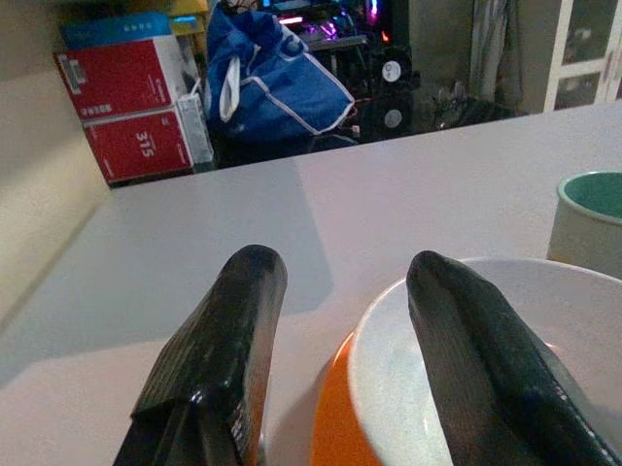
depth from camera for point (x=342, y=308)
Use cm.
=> 30.6 cm
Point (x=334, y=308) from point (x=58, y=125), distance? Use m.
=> 0.522 m
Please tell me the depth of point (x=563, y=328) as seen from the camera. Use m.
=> 0.208 m
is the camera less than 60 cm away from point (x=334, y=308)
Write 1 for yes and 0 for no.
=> 1
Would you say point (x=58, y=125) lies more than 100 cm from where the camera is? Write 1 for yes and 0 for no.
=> 0
